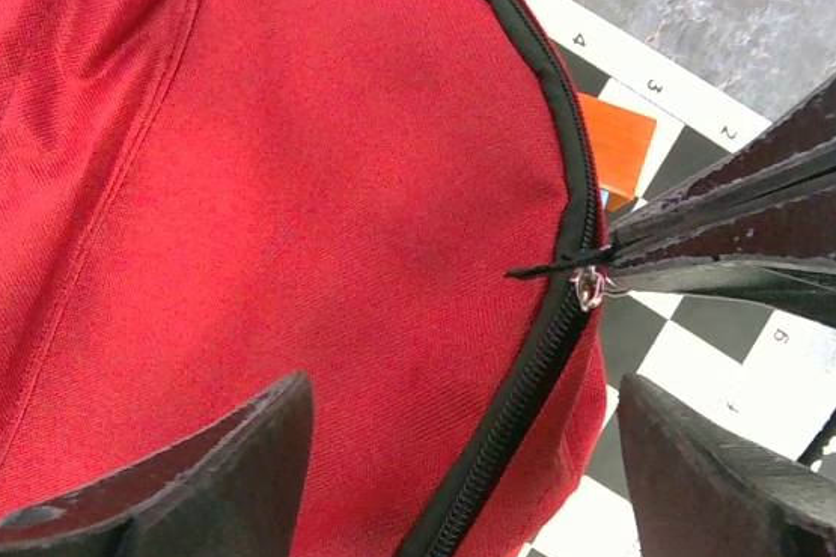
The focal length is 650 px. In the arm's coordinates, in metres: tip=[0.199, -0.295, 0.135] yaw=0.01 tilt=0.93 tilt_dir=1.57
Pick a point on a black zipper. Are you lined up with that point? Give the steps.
Black zipper: pixel (466, 488)
Spot straight below the gripper: (465, 385)
Offset right in the picture ≈ 0.000 m
Offset up in the picture ≈ -0.023 m
Picture right, in the arm's axes = (cos(yaw), sin(yaw)) = (cos(0.01), sin(0.01)) = (1.000, 0.010)
Picture up, in the arm's axes = (-sin(yaw), cos(yaw)) = (-0.010, 1.000)
Move = offset right * picture right + offset up * picture up = 0.000 * (1.000, 0.010) + (-0.023) * (-0.010, 1.000) = (0.000, -0.023) m
Target = tip + move = (0.199, -0.295) + (0.000, -0.023) = (0.199, -0.318) m
Distance to move = sqrt(0.000^2 + (-0.023)^2) = 0.023 m
Lined up (within 0.02 m)? 0.023 >= 0.02, so no
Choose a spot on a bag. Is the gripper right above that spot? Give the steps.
Bag: pixel (208, 164)
Spot straight below the gripper: (465, 385)
Offset right in the picture ≈ -0.085 m
Offset up in the picture ≈ 0.071 m
Picture right, in the arm's axes = (cos(yaw), sin(yaw)) = (cos(0.01), sin(0.01)) = (1.000, 0.010)
Picture up, in the arm's axes = (-sin(yaw), cos(yaw)) = (-0.010, 1.000)
Move = offset right * picture right + offset up * picture up = -0.085 * (1.000, 0.010) + 0.071 * (-0.010, 1.000) = (-0.086, 0.070) m
Target = tip + move = (0.199, -0.295) + (-0.086, 0.070) = (0.113, -0.225) m
Distance to move = sqrt((-0.086)^2 + 0.070^2) = 0.111 m
Lined up (within 0.02 m)? 0.111 >= 0.02, so no
